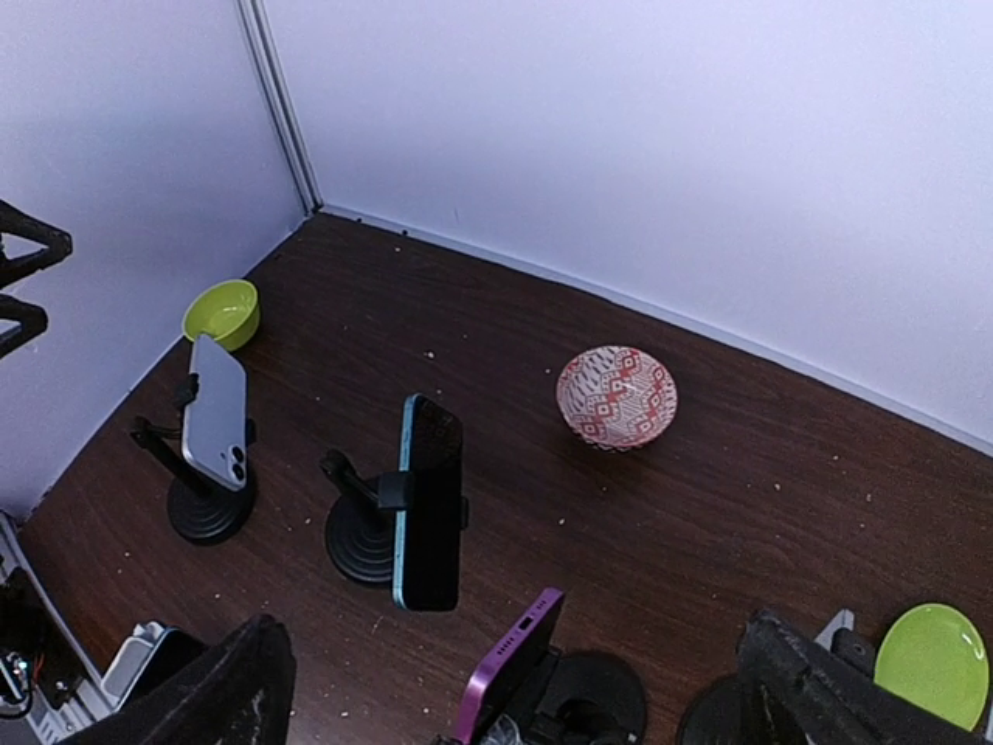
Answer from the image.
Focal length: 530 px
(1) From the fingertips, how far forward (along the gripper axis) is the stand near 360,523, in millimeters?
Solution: 305 millimeters.
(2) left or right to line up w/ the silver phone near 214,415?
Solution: Left.
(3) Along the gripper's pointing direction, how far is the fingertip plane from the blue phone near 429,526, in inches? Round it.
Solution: 8 inches.
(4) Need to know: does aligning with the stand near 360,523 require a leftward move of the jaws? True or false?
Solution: True.
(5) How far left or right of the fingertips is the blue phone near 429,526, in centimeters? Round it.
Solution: Left: 5 centimeters.
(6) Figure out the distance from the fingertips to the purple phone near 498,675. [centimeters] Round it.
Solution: 9 centimeters.
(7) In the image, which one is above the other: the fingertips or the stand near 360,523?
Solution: The stand near 360,523.
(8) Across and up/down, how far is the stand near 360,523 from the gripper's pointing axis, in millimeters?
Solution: Left: 136 millimeters, then down: 232 millimeters.
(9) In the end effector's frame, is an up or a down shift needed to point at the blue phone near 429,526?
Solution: Down.
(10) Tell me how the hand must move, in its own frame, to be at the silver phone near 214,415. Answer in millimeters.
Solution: Left: 249 millimeters, then down: 111 millimeters, then forward: 289 millimeters.
